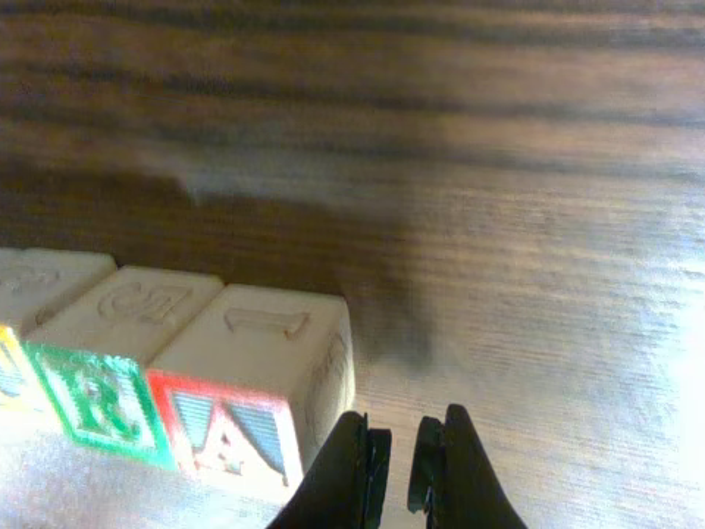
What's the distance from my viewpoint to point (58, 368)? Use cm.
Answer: Approximately 9.8 cm.
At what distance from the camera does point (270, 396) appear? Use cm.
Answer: Approximately 8.3 cm.
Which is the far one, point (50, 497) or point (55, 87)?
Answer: Point (50, 497).
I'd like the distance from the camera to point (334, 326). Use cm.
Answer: Approximately 9.9 cm.
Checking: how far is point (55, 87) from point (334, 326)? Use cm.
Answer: Approximately 7.8 cm.
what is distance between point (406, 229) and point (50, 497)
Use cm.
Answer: Approximately 21.2 cm.
